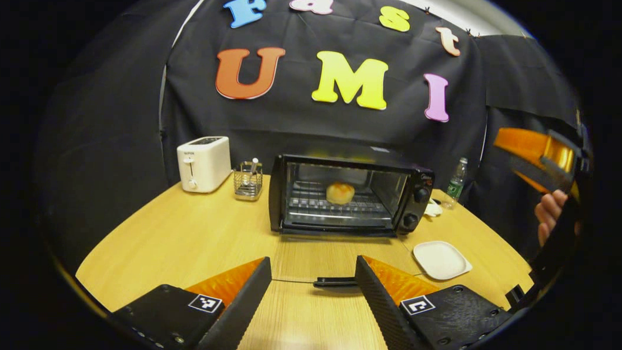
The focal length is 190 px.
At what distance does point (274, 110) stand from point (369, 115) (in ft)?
1.285

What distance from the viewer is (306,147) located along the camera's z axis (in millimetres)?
430

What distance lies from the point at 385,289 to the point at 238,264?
27.0 cm

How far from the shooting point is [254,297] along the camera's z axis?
9.4 cm

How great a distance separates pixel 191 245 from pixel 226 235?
7.9cm

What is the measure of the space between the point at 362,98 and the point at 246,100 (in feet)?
1.580

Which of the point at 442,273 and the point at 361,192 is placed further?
the point at 361,192

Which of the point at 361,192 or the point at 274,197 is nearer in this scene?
the point at 274,197

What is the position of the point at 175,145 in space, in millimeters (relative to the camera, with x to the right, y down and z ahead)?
(-656, -167, 727)

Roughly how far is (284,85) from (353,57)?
339 millimetres

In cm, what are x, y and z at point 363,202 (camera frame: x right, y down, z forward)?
(13.0, 7.7, 44.6)

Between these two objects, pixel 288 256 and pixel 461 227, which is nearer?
pixel 288 256

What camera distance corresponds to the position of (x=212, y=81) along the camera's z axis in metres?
0.648

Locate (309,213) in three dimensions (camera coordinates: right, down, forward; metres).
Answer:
(-0.003, 0.093, 0.395)

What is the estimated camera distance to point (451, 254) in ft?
0.984

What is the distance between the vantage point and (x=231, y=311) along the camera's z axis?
0.062 metres

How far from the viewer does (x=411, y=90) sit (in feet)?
2.279

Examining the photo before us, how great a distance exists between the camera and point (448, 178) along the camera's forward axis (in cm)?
79.2

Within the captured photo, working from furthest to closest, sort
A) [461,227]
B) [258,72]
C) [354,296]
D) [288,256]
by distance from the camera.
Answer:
[258,72] > [461,227] > [288,256] > [354,296]

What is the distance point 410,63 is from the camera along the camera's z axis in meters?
0.662

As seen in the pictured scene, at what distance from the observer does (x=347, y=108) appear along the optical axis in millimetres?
720

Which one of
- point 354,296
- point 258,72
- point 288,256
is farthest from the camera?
point 258,72

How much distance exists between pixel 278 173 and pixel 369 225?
0.225m
